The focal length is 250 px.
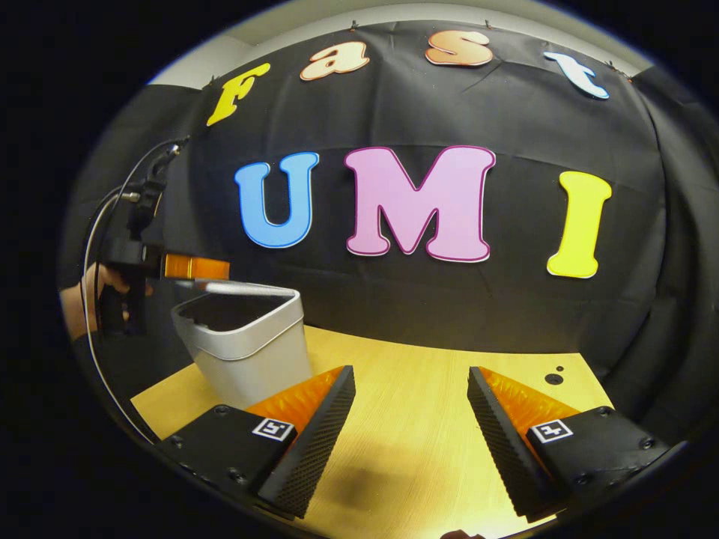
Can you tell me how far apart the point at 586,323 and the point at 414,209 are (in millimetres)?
615

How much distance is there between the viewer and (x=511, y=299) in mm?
503

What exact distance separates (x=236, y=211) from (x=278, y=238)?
21.2cm

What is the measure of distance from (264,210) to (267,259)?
0.173 meters

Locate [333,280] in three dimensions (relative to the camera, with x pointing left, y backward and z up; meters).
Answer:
(0.074, -0.670, -0.034)

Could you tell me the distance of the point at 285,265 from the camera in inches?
28.09

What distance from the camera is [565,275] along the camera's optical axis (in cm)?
42.2

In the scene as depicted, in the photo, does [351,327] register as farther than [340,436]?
Yes

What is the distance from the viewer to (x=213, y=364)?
11.51 inches

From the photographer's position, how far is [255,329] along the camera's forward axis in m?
0.313

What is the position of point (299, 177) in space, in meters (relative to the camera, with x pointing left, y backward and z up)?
(0.174, -0.592, 0.281)

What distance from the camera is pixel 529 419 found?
2.41 inches

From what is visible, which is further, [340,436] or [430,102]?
[430,102]

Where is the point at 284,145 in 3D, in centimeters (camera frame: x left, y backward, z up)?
(23.6, -58.3, 40.1)

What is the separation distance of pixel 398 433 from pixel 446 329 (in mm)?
354

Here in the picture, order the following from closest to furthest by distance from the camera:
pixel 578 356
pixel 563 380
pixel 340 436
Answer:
pixel 340 436 → pixel 563 380 → pixel 578 356

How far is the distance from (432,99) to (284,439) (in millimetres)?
662

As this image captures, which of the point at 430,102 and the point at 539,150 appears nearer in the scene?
the point at 539,150

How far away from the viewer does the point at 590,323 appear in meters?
0.425

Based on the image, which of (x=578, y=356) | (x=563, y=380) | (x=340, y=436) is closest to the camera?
(x=340, y=436)

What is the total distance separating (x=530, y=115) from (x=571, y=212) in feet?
0.953

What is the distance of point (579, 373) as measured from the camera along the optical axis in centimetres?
39.2

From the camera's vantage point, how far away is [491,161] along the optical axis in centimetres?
40.8
